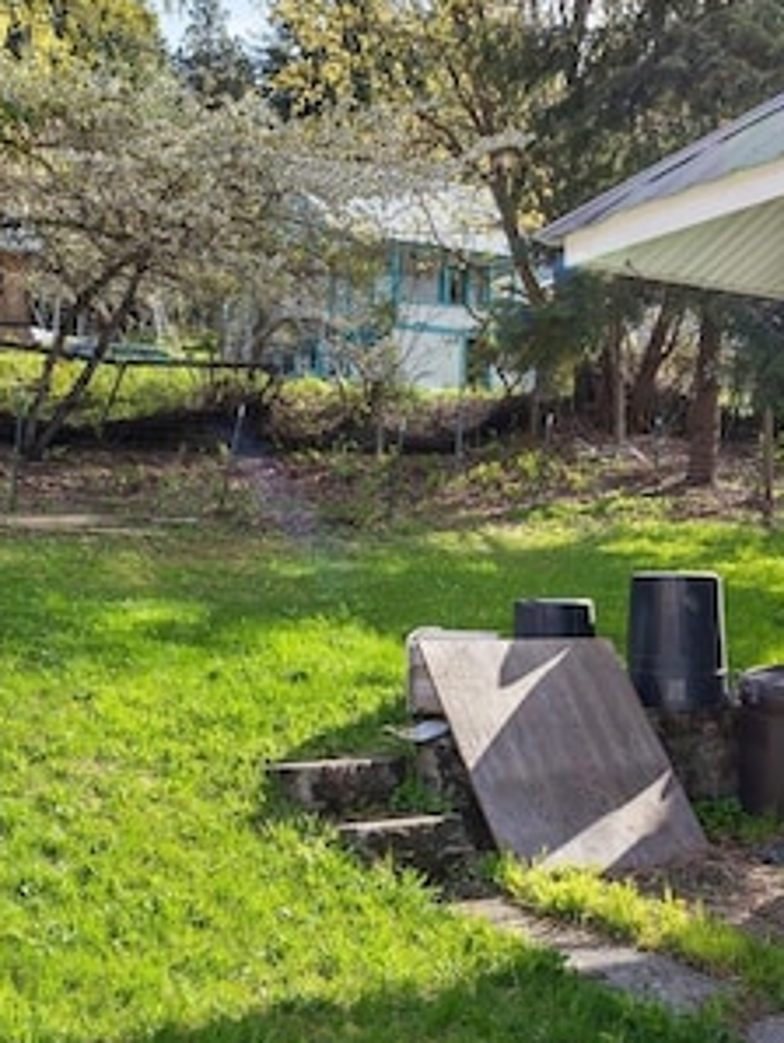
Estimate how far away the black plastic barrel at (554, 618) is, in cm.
585.5
